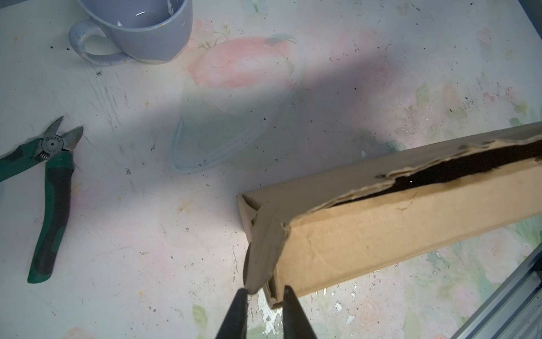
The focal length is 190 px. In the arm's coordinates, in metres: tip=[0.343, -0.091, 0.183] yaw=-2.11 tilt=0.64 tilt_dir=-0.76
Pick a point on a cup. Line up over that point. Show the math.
Cup: at (136, 34)
Where the gripper would land: (241, 245)
Offset right in the picture ≈ -0.118 m
Offset up in the picture ≈ 0.215 m
Picture right, in the arm's axes = (cos(yaw), sin(yaw)) = (cos(-2.11), sin(-2.11)) = (-0.513, -0.858)
Picture up, in the arm's axes = (-sin(yaw), cos(yaw)) = (0.858, -0.513)
Move = offset right × picture right + offset up × picture up = -0.118 × (-0.513, -0.858) + 0.215 × (0.858, -0.513) = (0.245, -0.009) m
New position = tip + move = (0.343, -0.091) + (0.245, -0.009) = (0.588, -0.100) m
Distance to move = √(0.245² + (-0.009)²) = 0.245 m
Lined up before the move (within 0.02 m)? 0.245 ≥ 0.02, so no
